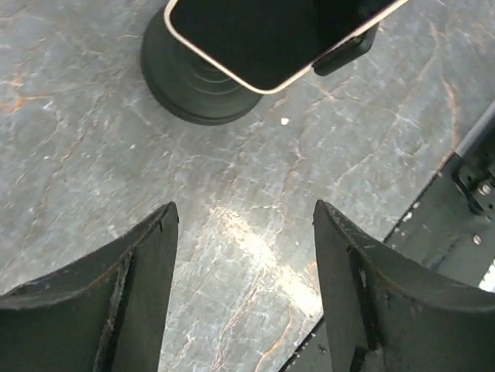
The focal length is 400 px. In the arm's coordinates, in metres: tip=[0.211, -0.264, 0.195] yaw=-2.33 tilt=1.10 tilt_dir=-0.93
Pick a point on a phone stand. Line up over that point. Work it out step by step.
Phone stand: pixel (195, 91)
Where the gripper would land: (175, 226)
Offset right in the picture ~ 0.010 m
Offset up in the picture ~ 0.106 m
Picture right, in the arm's axes = (cos(yaw), sin(yaw)) = (cos(-2.33), sin(-2.33)) = (-0.688, -0.725)
Picture up, in the arm's axes = (-sin(yaw), cos(yaw)) = (0.725, -0.688)
Move = offset right * picture right + offset up * picture up = 0.010 * (-0.688, -0.725) + 0.106 * (0.725, -0.688) = (0.070, -0.080) m
Goal = tip + move = (0.211, -0.264) + (0.070, -0.080) = (0.281, -0.344) m
Length of the move = sqrt(0.070**2 + (-0.080)**2) = 0.106 m
Lined up before the move (within 0.02 m)? 0.106 >= 0.02, so no
